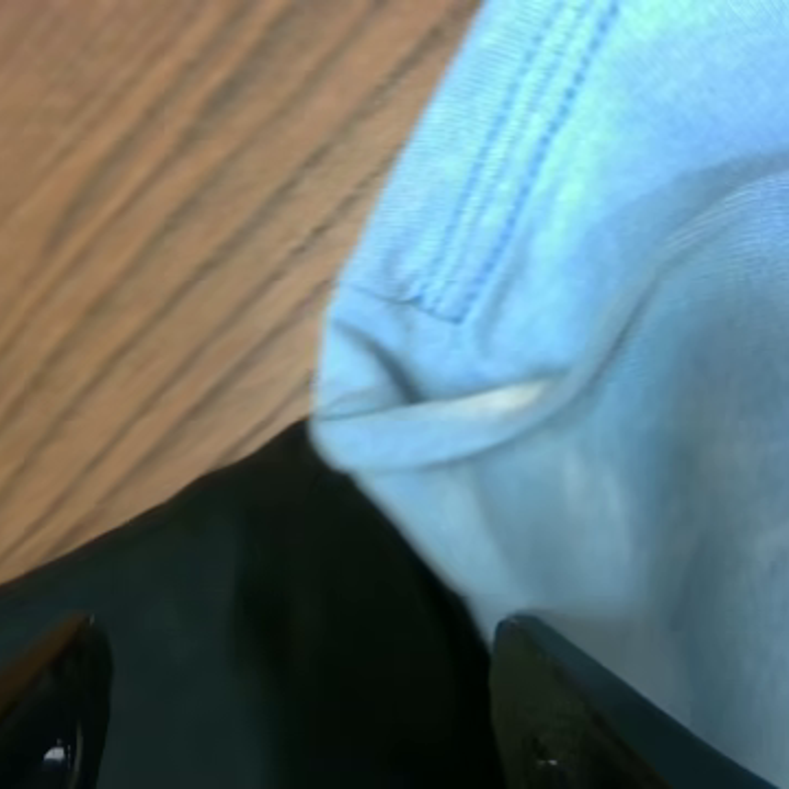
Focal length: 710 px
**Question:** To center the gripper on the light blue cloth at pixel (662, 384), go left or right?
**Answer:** I'm going with right.

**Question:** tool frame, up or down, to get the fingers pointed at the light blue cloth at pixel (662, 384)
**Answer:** Go up.

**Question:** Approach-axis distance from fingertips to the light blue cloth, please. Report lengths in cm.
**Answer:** 1.7 cm along the approach axis.

